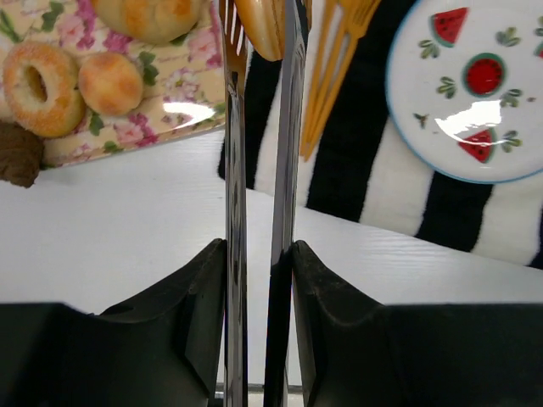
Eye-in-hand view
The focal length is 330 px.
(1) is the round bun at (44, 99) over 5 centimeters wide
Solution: Yes.
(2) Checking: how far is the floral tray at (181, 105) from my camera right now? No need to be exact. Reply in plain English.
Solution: Depth: 36 centimeters.
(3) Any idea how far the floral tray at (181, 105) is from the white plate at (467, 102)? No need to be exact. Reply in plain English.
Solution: They're about 30 centimeters apart.
